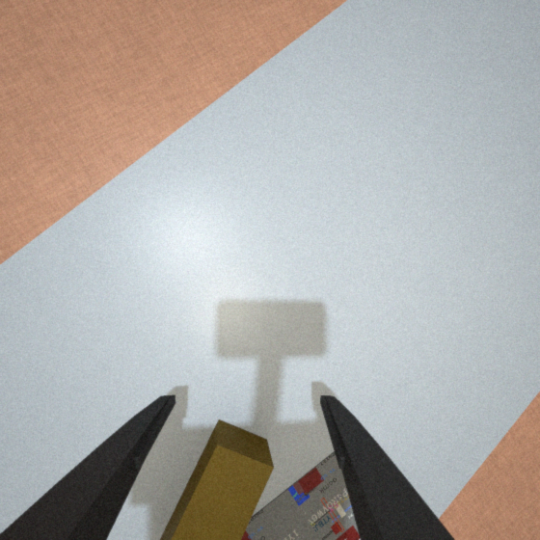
Input: How far laterally do the gripper fingers have to travel to be aligned with the card?
Output: 3.3 cm to the right
Input: Tell me the sideways offset of the block relative to the end effector.
Output: 1.2 cm to the left
Input: Point <350, 91> is to the right of the end effector, true?
Output: yes
